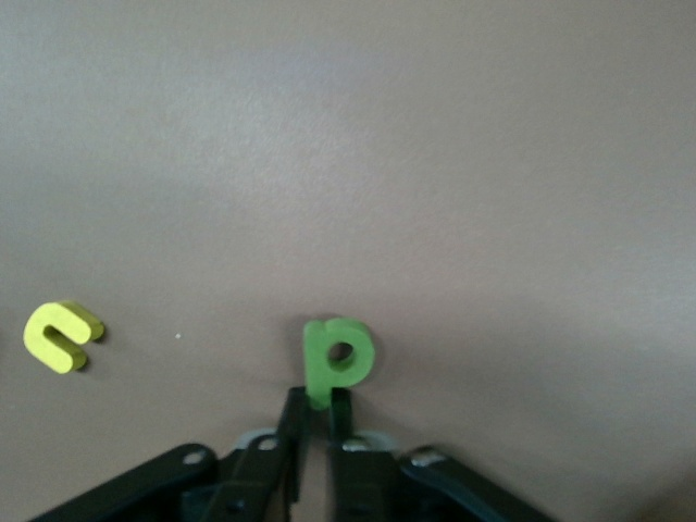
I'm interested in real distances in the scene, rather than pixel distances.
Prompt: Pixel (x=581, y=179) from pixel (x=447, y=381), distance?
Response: around 0.087 m

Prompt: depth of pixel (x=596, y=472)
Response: around 0.151 m

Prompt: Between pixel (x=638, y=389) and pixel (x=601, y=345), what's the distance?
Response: around 0.021 m

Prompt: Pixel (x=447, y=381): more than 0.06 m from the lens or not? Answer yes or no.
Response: yes

